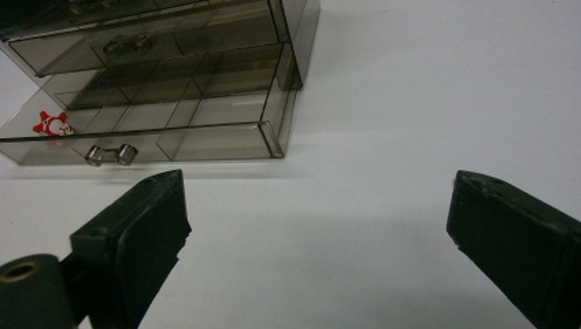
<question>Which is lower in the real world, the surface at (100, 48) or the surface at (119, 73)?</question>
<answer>surface at (119, 73)</answer>
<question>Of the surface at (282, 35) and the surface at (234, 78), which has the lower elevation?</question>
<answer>surface at (234, 78)</answer>
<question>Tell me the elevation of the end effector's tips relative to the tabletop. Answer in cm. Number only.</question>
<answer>4.0</answer>
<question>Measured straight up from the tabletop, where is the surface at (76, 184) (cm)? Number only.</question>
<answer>0.0</answer>
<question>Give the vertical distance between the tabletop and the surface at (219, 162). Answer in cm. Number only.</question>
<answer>0.0</answer>
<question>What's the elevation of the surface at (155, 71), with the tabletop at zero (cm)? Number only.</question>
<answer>3.0</answer>
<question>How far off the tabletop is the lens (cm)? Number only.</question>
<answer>12.9</answer>
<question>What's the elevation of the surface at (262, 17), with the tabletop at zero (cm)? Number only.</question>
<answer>5.7</answer>
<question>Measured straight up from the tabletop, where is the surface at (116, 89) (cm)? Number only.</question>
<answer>1.7</answer>
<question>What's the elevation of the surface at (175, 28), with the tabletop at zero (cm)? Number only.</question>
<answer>5.9</answer>
